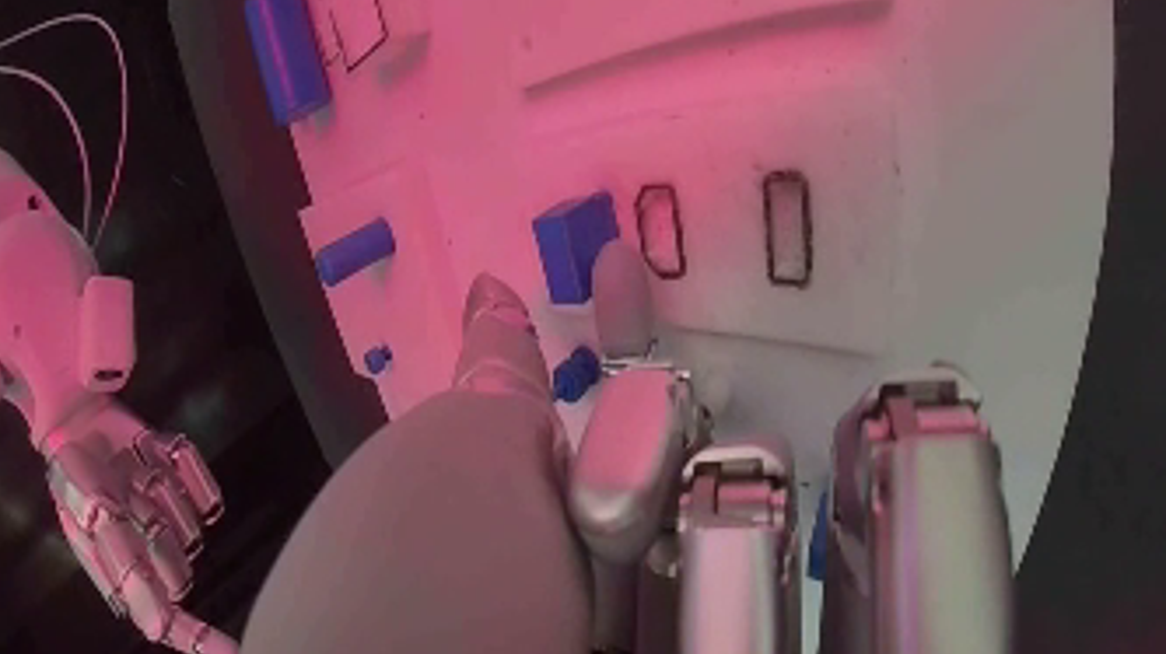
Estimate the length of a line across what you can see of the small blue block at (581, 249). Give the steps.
True size ≈ 2.1 cm
Endpoints: (540, 260), (608, 243)
Apparent size = √((608 - 540)² + (260 - 243)²) = 70 px
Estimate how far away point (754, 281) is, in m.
0.120
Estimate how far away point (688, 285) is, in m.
0.135
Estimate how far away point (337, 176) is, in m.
0.255
